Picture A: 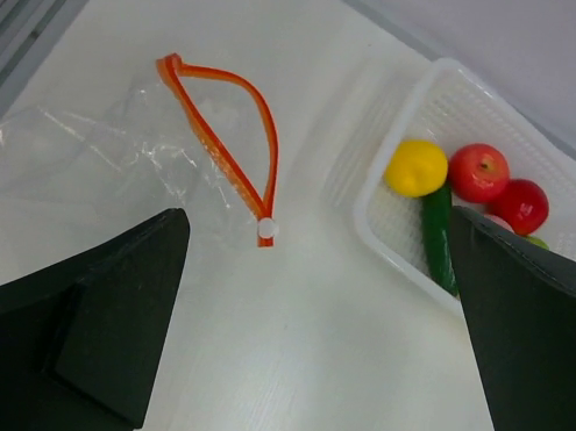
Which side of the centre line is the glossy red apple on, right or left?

right

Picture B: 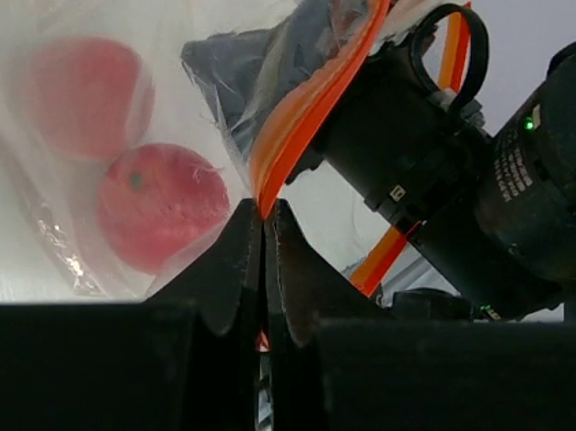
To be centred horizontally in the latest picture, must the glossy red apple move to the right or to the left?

right

